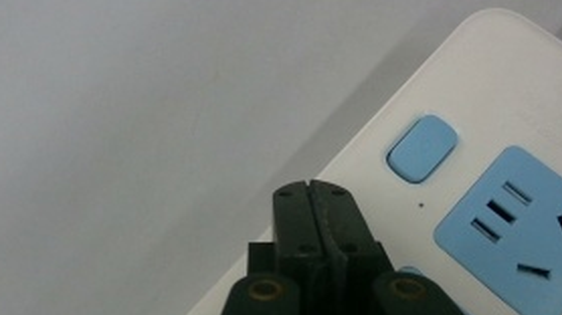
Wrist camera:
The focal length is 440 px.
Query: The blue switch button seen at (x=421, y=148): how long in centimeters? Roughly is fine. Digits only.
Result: 2
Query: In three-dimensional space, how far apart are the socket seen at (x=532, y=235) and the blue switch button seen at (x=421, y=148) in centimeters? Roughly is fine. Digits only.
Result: 3
